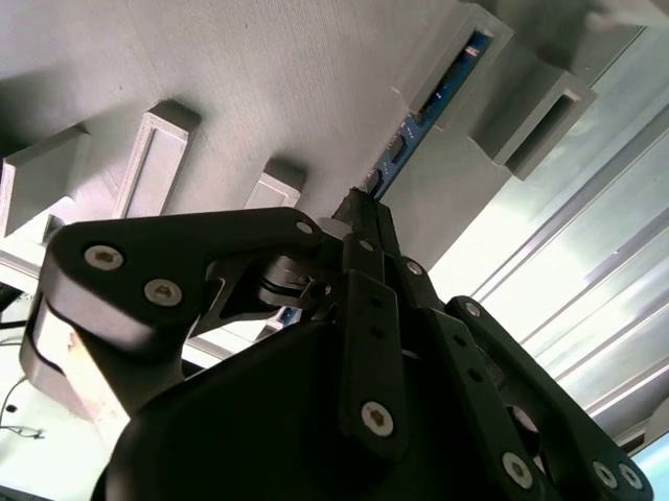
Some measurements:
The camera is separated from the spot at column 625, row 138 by seventeen centimetres.
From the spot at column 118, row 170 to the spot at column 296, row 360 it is fourteen centimetres.
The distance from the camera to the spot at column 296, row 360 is eight centimetres.
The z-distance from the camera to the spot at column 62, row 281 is seven centimetres.
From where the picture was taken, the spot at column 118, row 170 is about seventeen centimetres away.
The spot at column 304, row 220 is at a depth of twelve centimetres.
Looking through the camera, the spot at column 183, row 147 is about sixteen centimetres away.
